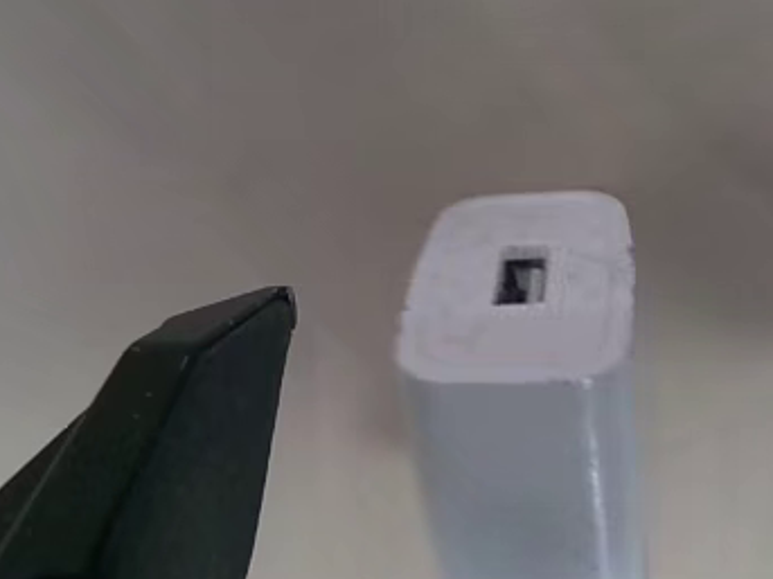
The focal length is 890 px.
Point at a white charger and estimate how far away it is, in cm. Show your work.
Pixel: (512, 354)
Edge pixels: (417, 457), (636, 448)
Apparent size = √((636 - 417)² + (457 - 448)²) = 219 px
Physical size ≈ 2.1 cm
Depth = focal length × physical size / apparent size = 890 × 2.1 / 219 = 8.5 cm
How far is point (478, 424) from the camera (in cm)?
8.3
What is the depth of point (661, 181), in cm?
10.2
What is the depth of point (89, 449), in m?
0.065
